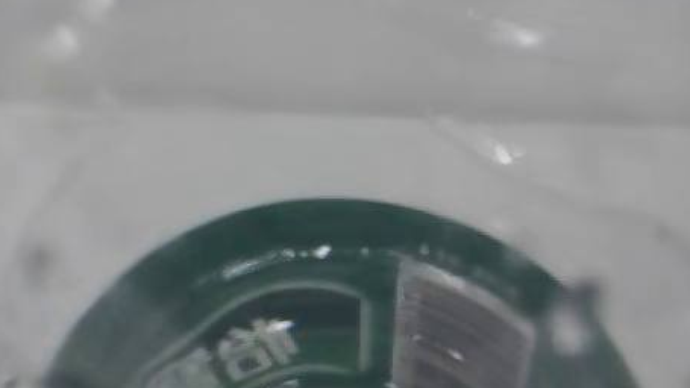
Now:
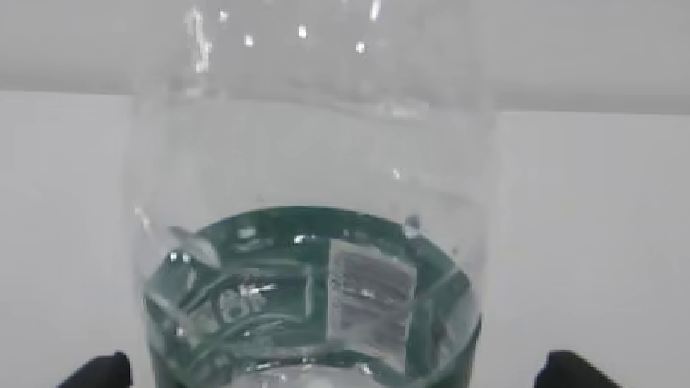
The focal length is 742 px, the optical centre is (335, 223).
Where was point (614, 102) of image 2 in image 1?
[632, 110]
